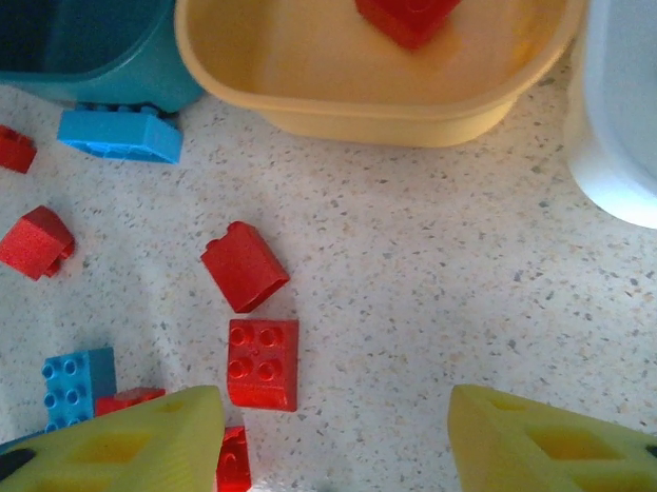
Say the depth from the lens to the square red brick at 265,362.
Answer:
Around 0.197 m.
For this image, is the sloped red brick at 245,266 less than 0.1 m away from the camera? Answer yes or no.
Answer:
no
